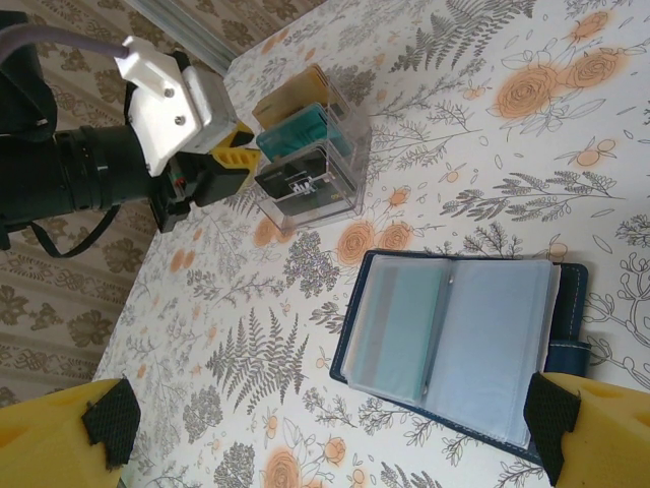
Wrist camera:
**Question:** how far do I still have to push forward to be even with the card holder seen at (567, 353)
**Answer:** 7.9 centimeters.

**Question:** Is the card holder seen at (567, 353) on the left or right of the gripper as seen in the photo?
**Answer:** Right.

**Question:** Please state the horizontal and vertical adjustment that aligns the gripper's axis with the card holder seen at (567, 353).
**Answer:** 11.5 centimeters right, then 5.6 centimeters down.

